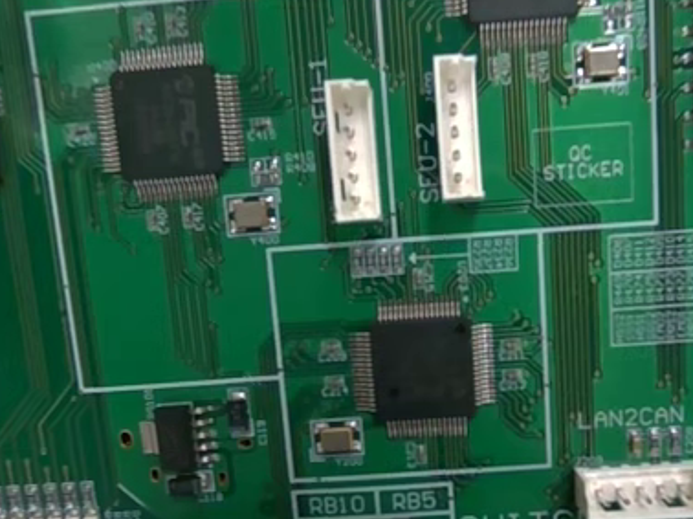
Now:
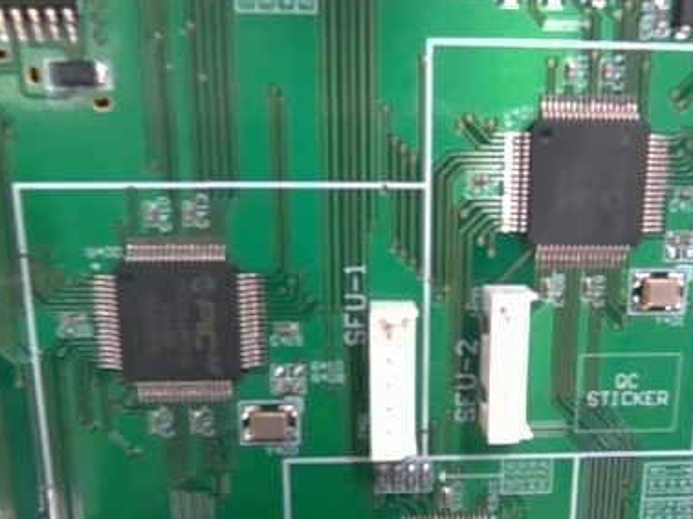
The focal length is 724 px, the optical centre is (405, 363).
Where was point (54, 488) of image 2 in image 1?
[70, 288]
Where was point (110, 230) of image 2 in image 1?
[106, 45]
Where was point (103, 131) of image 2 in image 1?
out of view
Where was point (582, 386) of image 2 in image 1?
[537, 160]
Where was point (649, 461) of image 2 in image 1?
[612, 233]
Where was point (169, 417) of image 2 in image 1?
[164, 214]
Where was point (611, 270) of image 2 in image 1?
[552, 45]
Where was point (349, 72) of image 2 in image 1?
out of view
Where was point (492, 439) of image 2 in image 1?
[446, 197]
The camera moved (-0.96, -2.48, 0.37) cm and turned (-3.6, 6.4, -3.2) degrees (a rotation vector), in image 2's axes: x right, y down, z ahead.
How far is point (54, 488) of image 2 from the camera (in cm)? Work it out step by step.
Same point in image 1: (70, 288)
Lens distortion: small
Without the rotation = (70, 288) rotated by (3.6, -6.4, 3.2) degrees = (-31, 213)
Shift in y = 213 − 488 = -275 px
Pixels from centre = 213 − 363 = -150 px
Depth = (focal length × move down − pixels from centre × move ahead) / shift = (724 × (-2.48) − (-150) × 0.37) / (-275) = (-1795.52 − (-55.5)) / (-275) = -1740.02 / (-275) = 6.3 cm
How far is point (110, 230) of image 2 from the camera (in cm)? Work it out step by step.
Same point in image 1: (106, 45)
Lens distortion: small
Without the rotation = (106, 45) rotated by (3.6, -6.4, 3.2) degrees = (16, -51)
Shift in y = -51 − 230 = -281 px
Pixels from centre = -51 − 363 = -414 px
Depth = (focal length × move down − pixels from centre × move ahead) / shift = (724 × (-2.48) − (-414) × 0.37) / (-281) = (-1795.52 − (-153.18)) / (-281) = -1642.34 / (-281) = 5.8 cm
